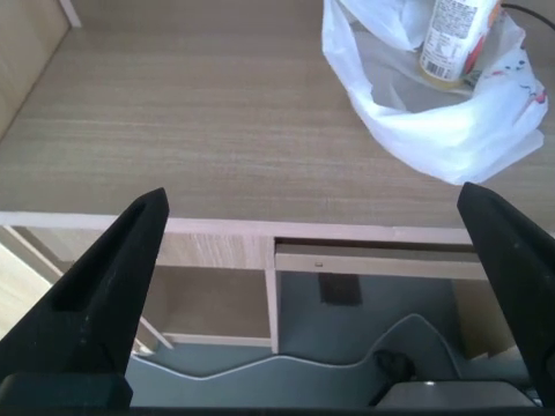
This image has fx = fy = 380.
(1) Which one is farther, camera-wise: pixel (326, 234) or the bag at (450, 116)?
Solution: My answer is pixel (326, 234).
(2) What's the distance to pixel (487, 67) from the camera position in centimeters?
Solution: The depth is 42.4 cm.
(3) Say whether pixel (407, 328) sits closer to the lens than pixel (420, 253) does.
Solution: no
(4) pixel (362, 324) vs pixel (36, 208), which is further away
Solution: Pixel (362, 324) is more distant.
